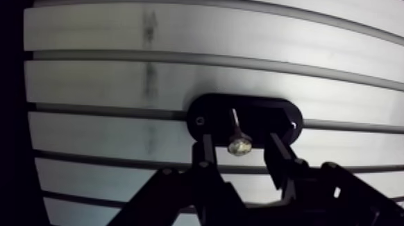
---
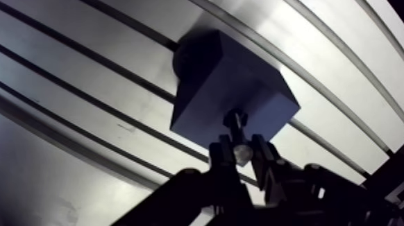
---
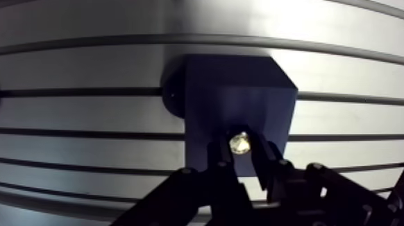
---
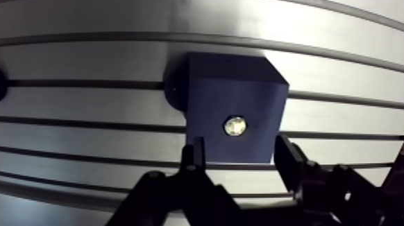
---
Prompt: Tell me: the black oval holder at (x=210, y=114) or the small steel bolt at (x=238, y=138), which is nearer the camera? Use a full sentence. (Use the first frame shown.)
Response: Between the black oval holder at (x=210, y=114) and the small steel bolt at (x=238, y=138), the one that comes first in depth is the small steel bolt.

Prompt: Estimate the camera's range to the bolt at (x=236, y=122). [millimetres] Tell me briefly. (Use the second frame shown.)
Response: The bolt at (x=236, y=122) sits 189 mm from the camera.

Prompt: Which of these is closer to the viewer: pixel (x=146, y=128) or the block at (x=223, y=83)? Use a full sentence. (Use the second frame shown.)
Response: Weighing pixel (x=146, y=128) against the block at (x=223, y=83) for camera distance, the nearer is the block at (x=223, y=83).

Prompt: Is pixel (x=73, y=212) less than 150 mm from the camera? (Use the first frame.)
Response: no

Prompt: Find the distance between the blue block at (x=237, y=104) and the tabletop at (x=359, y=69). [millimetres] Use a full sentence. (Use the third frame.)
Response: The distance from the blue block at (x=237, y=104) to the tabletop at (x=359, y=69) is 155 mm.

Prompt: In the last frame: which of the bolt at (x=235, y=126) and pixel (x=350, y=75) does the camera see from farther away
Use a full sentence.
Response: Of the pair the bolt at (x=235, y=126) and pixel (x=350, y=75), the one farther out is pixel (x=350, y=75).

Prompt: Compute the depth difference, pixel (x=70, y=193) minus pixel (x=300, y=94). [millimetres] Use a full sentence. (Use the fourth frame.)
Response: Relative to the camera, pixel (x=70, y=193) is deeper than pixel (x=300, y=94) by 57 mm.

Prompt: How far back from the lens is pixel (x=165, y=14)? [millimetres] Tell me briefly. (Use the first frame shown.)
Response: The camera's distance to pixel (x=165, y=14) comes out to 205 mm.

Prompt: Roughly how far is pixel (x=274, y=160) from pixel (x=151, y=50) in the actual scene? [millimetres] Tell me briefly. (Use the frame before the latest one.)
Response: The 3D distance between pixel (x=274, y=160) and pixel (x=151, y=50) comes to 142 mm.

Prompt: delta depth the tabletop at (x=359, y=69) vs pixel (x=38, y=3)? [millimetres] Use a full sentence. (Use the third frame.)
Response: The front-to-back separation from pixel (x=38, y=3) back to the tabletop at (x=359, y=69) is 40 mm.

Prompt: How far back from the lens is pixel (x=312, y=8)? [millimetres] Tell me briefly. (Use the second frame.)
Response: Looking through the camera, pixel (x=312, y=8) is about 219 mm away.

